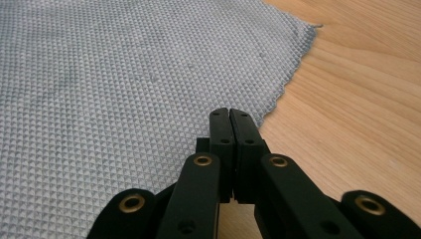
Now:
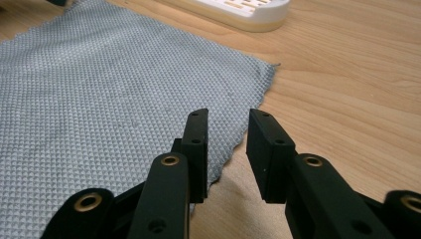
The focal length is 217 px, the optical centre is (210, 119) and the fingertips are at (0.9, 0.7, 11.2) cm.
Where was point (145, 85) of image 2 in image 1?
[166, 35]
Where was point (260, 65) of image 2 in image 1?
[298, 24]
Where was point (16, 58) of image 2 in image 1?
out of view
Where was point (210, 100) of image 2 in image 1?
[238, 59]
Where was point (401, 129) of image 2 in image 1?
out of view
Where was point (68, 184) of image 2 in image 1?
[79, 138]
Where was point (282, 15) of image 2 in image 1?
out of view
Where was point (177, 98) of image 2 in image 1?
[201, 53]
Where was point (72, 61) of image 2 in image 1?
[83, 1]
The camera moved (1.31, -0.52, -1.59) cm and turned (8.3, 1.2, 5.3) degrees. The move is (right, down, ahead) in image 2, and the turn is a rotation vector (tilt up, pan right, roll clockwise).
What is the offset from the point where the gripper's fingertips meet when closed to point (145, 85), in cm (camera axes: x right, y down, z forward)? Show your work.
Same point in image 1: (166, 35)
Lens distortion: small
Without the rotation = (166, 35) rotated by (-8.3, -1.2, -5.3) degrees = (157, 73)
Disparity in x = 157 - 145 = 12 px
Pixels from centre = 157 - 210 = -53 px
Depth = (focal length * move right - pixels from centre * move ahead) / disparity = (217 * 1.31 - (-53) * (-1.59)) / 12 = (284.27 - 84.27) / 12 = 200 / 12 = 16.7 cm
Right of the camera = (x - centre x) * depth / focal length = (145 - 210) * 16.7 / 217 = -5.0 cm
Down from the camera = (y - centre y) * depth / focal length = (85 - 119) * 16.7 / 217 = -2.6 cm
Offset = (right, down, depth) - fingertips = (-5.0, -2.6, 16.7) - (0.9, 0.7, 11.2) = (-5.9, -3.3, 5.5) cm
If I closed now, would that point be between the fingertips? no
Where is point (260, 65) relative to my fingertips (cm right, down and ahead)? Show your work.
Same point in image 1: (298, 24)
Lens distortion: small
Without the rotation = (298, 24) rotated by (-8.3, -1.2, -5.3) degrees = (281, 53)
Disparity in x = 281 - 260 = 21 px
Pixels from centre = 281 - 210 = 71 px
Depth = (focal length * move right - pixels from centre * move ahead) / disparity = (217 * 1.31 - 71 * (-1.59)) / 21 = (284.27 - (-112.89)) / 21 = 397.16 / 21 = 18.9 cm
Right of the camera = (x - centre x) * depth / focal length = (260 - 210) * 18.9 / 217 = 4.4 cm
Down from the camera = (y - centre y) * depth / focal length = (65 - 119) * 18.9 / 217 = -4.7 cm
Offset = (right, down, depth) - fingertips = (4.4, -4.7, 18.9) - (0.9, 0.7, 11.2) = (3.5, -5.4, 7.7) cm
If I closed now, would that point be between the fingertips? no
